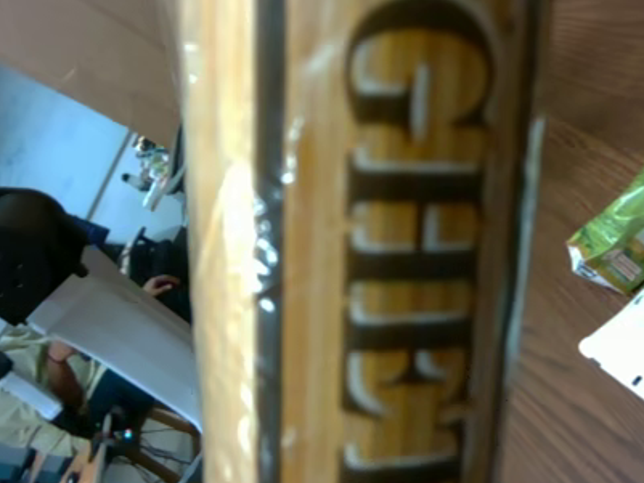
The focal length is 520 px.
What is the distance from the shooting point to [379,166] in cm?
5.2

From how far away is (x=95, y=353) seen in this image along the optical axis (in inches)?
15.43

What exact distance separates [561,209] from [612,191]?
0.049m

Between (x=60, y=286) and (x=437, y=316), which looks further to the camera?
(x=60, y=286)

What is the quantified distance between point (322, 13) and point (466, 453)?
0.168 ft

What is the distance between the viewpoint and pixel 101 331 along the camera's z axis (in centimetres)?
38.8

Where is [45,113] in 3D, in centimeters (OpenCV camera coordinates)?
(-162.9, -76.1, 309.5)

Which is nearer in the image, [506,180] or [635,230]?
[506,180]

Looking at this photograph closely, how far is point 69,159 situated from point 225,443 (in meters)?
3.524

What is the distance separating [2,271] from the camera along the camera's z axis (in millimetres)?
337

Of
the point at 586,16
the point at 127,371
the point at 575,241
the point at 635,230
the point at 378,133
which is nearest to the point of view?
the point at 378,133

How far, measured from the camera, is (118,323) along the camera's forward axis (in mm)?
391

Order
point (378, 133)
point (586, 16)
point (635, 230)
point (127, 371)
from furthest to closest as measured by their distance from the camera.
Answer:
1. point (586, 16)
2. point (127, 371)
3. point (635, 230)
4. point (378, 133)

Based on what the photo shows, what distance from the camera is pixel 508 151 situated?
0.056m

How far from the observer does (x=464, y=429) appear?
0.061m

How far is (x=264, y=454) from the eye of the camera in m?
0.061

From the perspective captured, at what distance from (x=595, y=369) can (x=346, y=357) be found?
38.9 cm

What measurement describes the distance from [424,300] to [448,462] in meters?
0.020

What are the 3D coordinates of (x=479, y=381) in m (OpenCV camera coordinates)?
(0.018, 0.016, 0.060)

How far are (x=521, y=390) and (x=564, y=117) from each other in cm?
27.1

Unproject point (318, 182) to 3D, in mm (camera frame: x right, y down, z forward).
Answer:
(0, -6, 53)

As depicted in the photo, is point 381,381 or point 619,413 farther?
point 619,413

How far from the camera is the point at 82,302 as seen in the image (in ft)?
1.227
